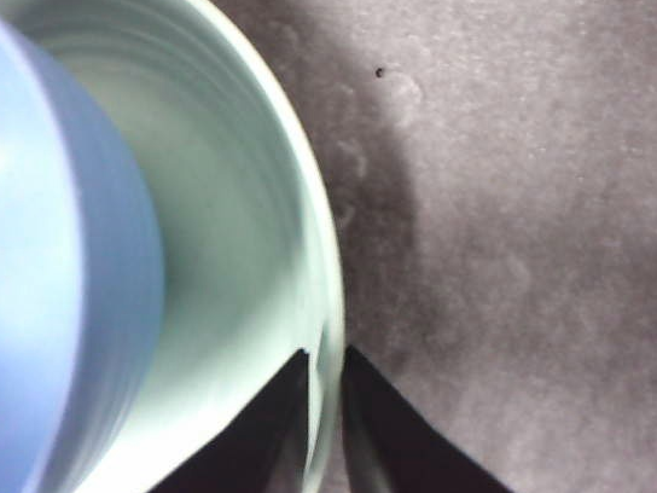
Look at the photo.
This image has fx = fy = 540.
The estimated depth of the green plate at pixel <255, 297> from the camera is 149mm.
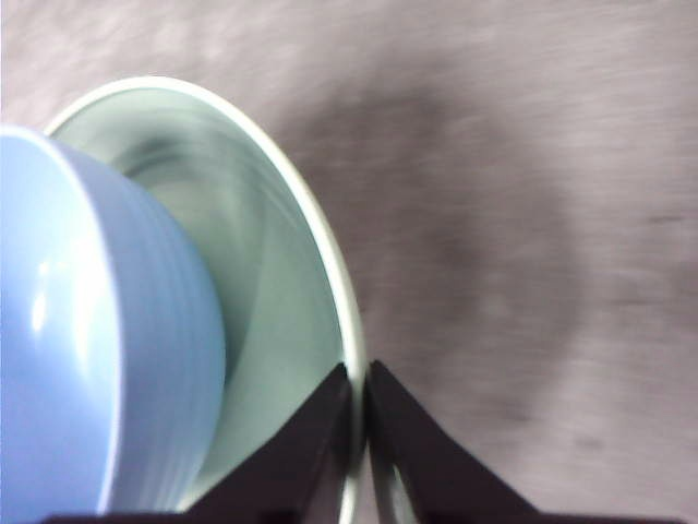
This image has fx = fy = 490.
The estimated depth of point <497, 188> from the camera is 203mm.
